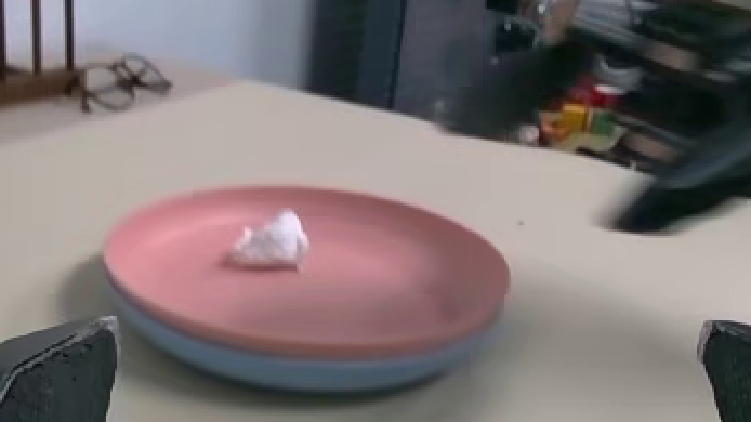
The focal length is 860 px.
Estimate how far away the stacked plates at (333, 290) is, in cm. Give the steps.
Actual size ≈ 17.8 cm
Edge pixels: (110, 281), (505, 298)
Apparent size = √((505 − 110)² + (298 − 281)²) = 395 px
Distance from the camera = focal length × actual size / apparent size = 860 × 17.8 / 395 = 38.8 cm
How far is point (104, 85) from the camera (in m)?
0.79
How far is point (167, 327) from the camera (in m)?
0.34
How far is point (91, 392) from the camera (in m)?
0.09
